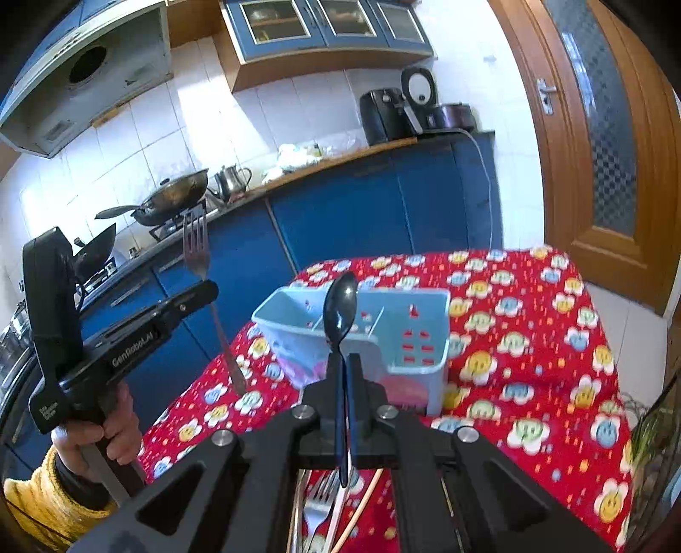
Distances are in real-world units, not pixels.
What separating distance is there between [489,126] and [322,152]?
92.9cm

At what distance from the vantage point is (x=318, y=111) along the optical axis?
110.2cm

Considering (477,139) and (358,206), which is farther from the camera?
(477,139)

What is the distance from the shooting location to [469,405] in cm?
23.1

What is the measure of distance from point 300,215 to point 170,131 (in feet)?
2.692

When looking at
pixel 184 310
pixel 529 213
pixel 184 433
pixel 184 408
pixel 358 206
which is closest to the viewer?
pixel 184 310

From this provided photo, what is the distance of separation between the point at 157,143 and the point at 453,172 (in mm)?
1349

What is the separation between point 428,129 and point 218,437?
145.6 centimetres

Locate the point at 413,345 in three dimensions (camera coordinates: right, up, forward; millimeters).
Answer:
(75, -51, 261)

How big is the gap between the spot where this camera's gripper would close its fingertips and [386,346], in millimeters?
134

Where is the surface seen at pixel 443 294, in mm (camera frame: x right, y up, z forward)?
(87, 1, 210)

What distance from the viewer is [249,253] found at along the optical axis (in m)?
0.714

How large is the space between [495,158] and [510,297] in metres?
1.278

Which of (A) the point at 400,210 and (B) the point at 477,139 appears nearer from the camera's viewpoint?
(A) the point at 400,210

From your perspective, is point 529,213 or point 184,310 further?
point 529,213

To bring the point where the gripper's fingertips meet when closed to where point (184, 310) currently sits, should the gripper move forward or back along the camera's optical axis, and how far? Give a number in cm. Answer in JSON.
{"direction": "forward", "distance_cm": 4.0}

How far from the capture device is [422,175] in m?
0.921

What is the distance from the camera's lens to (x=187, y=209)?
0.798 metres

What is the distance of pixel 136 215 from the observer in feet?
2.103

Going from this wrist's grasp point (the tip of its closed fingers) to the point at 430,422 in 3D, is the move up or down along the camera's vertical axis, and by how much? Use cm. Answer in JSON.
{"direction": "down", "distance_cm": 8.4}

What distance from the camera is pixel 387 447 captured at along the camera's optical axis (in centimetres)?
6.8

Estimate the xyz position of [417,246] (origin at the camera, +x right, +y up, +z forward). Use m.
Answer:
(0.313, 0.203, 1.023)

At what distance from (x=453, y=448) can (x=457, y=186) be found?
4.019ft

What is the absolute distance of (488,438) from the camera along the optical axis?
0.176m

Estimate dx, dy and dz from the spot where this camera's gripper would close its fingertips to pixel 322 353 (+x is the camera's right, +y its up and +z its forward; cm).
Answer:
(-1.7, -1.5, 9.8)

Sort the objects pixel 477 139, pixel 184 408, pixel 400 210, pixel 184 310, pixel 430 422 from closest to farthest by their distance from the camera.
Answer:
pixel 184 310 → pixel 430 422 → pixel 184 408 → pixel 400 210 → pixel 477 139

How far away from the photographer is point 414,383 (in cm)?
20.7
